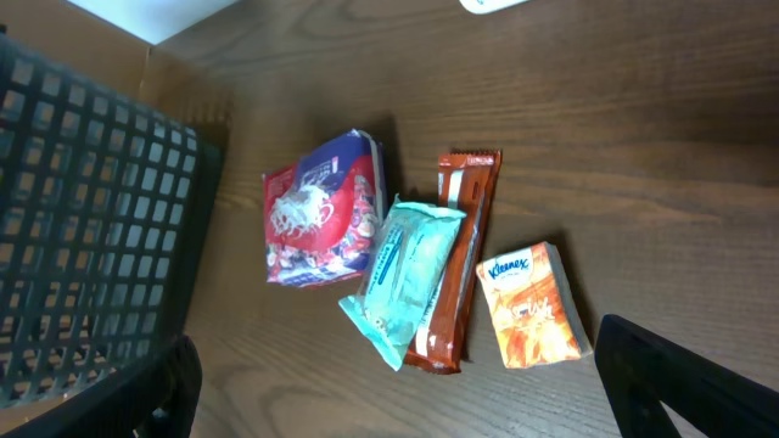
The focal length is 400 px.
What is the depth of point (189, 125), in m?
0.666
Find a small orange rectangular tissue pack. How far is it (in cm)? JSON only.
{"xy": [539, 330], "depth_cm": 24.7}
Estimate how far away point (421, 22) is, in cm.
39.8
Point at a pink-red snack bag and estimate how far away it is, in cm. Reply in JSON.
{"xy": [325, 198], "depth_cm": 34.0}
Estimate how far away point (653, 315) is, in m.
0.239
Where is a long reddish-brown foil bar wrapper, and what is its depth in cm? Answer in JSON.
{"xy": [466, 169], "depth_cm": 31.7}
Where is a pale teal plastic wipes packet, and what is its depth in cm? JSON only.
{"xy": [418, 232], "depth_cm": 29.7}
